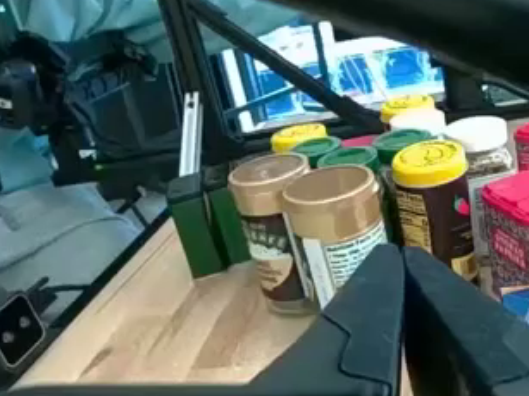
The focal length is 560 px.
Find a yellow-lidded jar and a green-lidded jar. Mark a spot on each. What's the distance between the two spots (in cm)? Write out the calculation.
Yellow-lidded jar: at (431, 162), depth ≈ 35.6 cm
Green-lidded jar: at (316, 147), depth ≈ 43.8 cm
Gap across the image ≈ 8.0 cm
Depth gap = 43.8 − 35.6 = 8.2 cm
Straight-line distance = √(gap across the image² + depth gap²) = √(8.0² + 8.2²) = 11.5 cm
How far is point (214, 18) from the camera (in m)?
0.727
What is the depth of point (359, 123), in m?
0.771
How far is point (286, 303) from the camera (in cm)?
40.0
